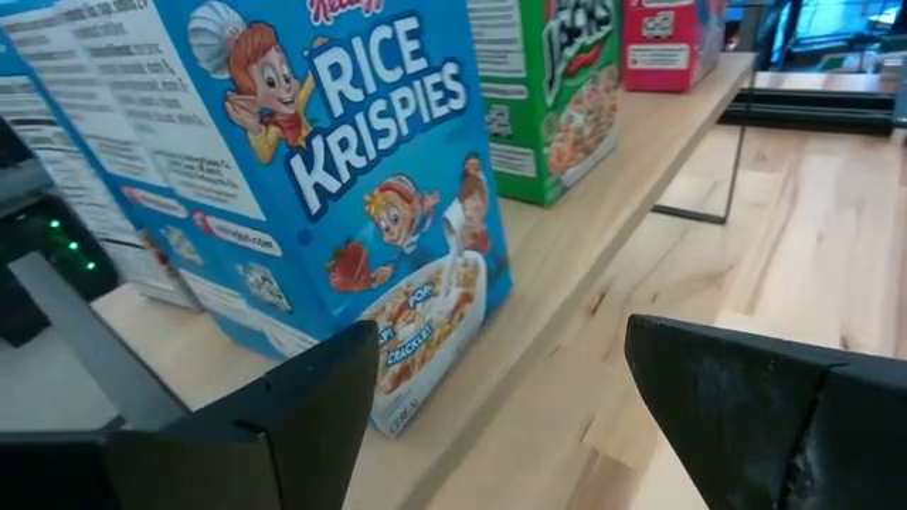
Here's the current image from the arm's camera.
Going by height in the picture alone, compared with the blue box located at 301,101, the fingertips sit lower.
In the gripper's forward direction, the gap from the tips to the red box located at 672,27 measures 20.2 centimetres.
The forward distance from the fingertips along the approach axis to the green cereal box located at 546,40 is 9.6 centimetres.
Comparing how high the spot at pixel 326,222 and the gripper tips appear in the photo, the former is higher.
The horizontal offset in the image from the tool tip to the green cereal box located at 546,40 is 2.3 centimetres to the right.
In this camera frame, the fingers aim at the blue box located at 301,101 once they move up.
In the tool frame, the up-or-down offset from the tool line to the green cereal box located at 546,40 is 7.5 centimetres up.
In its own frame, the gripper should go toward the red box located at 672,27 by 11.5 centimetres to the right and 9.3 centimetres up.
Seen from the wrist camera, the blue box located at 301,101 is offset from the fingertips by 4.1 centimetres to the left.
